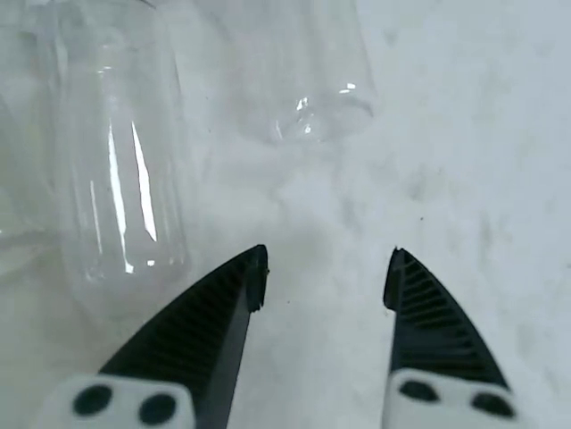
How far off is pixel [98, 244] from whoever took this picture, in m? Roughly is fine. 0.15
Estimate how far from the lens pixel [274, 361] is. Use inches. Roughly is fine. 6
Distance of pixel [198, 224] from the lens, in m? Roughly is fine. 0.16
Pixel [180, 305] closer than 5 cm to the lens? No.
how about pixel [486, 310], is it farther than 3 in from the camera Yes.
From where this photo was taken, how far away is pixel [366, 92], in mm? 185
